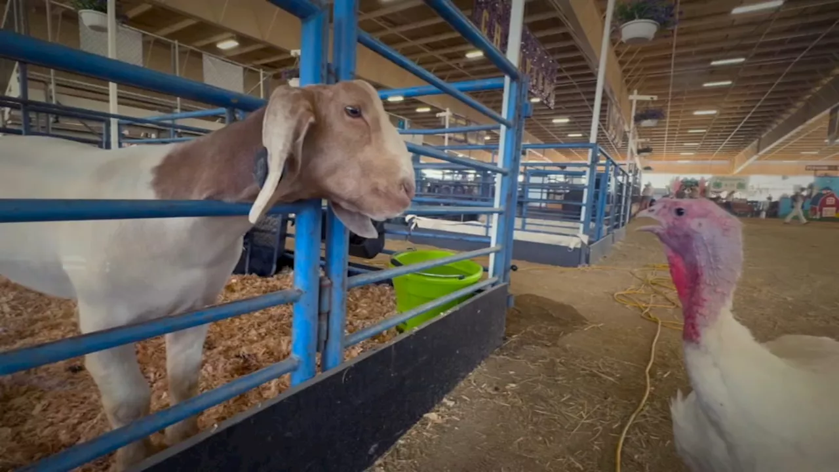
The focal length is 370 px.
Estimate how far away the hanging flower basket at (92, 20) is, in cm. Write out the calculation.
Opposite edges: (78, 14), (107, 20)
Real span ≈ 30.9 cm
Apparent span = √((107 − 78)² + (20 − 14)²) = 30 px
Depth = focal length × real span / apparent span = 370 × 30.9 / 30 = 381.1 cm
